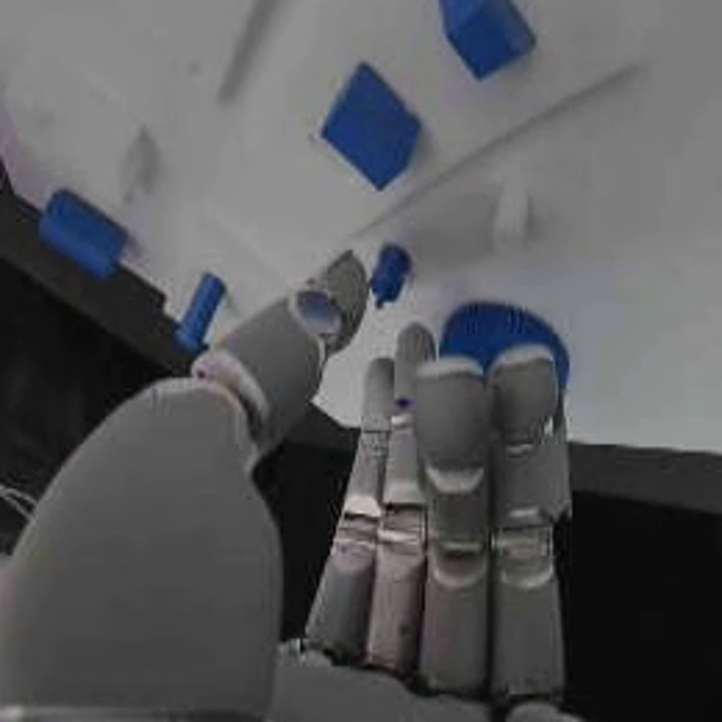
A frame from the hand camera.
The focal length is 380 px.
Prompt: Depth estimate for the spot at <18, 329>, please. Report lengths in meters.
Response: 0.464 meters.

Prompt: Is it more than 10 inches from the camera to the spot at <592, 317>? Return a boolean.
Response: False

